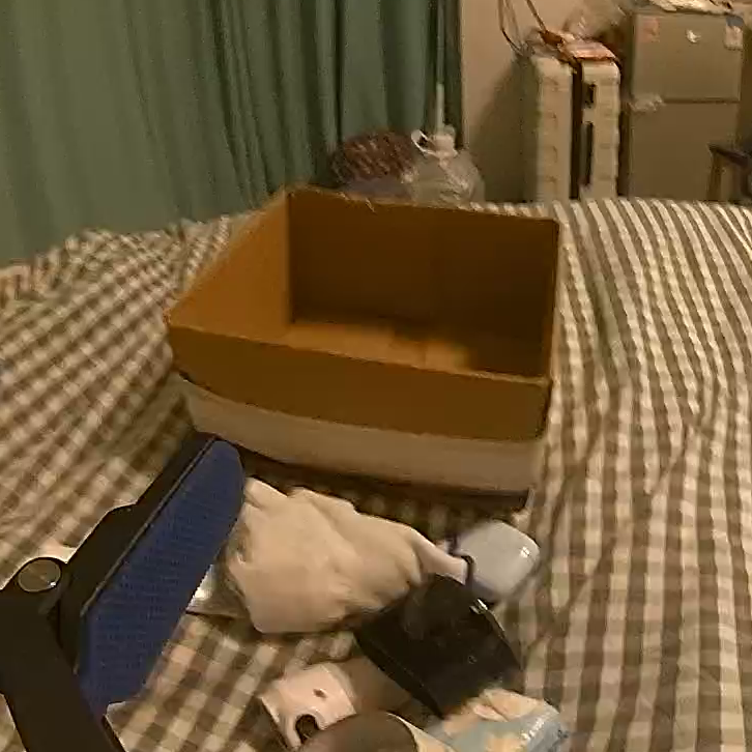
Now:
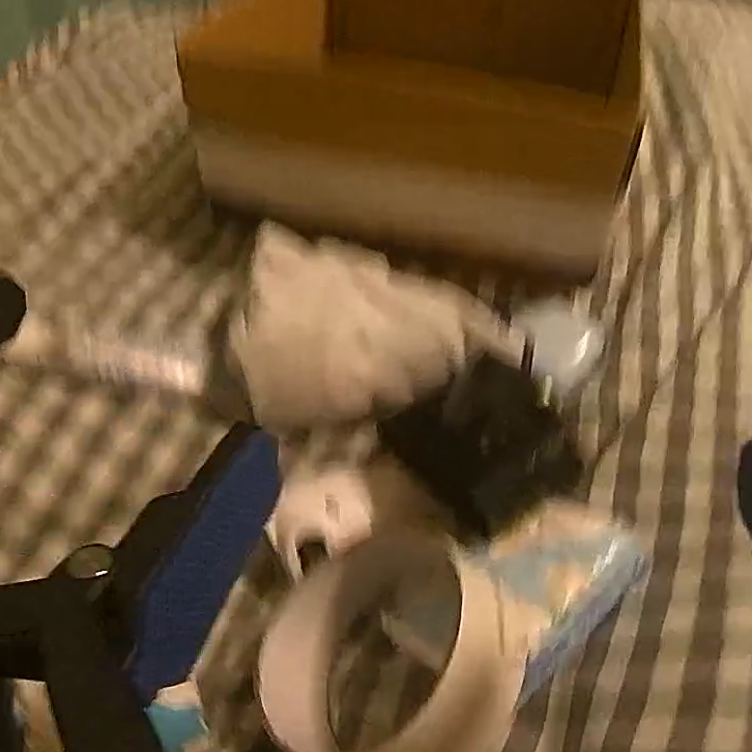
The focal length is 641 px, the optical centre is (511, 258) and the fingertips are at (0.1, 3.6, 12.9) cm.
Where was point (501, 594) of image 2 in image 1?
out of view
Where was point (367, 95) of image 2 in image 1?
[326, 361]
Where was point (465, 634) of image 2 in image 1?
out of view
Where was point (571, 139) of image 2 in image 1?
[499, 394]
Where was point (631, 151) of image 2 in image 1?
[548, 398]
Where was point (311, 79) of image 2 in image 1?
[279, 346]
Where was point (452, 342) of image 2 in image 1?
[409, 568]
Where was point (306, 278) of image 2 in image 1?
[286, 516]
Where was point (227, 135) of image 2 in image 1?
[211, 391]
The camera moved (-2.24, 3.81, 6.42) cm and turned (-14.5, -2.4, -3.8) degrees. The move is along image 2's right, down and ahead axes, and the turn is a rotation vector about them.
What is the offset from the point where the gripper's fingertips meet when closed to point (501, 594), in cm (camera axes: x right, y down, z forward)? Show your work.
Same point in image 1: out of view, so can't triangulate
Depth ≈ 16.6 cm
Right of the camera ≈ -0.3 cm
Down from the camera ≈ 9.7 cm
Offset = (right, down, depth) - fingertips = (-0.3, 9.7, 16.6) - (0.1, 3.6, 12.9) = (-0.4, 6.1, 3.7) cm
Between the fingers? no
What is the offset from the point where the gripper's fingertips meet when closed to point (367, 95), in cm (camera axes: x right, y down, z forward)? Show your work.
Same point in image 1: (326, 361)
Lens distortion: too large to triangulate
Depth ≈ 25.3 cm
Right of the camera ≈ -5.9 cm
Down from the camera ≈ -6.7 cm
Offset = (right, down, depth) - fingertips = (-5.9, -6.7, 25.3) - (0.1, 3.6, 12.9) = (-6.0, -10.3, 12.4) cm
Between the fingers? no
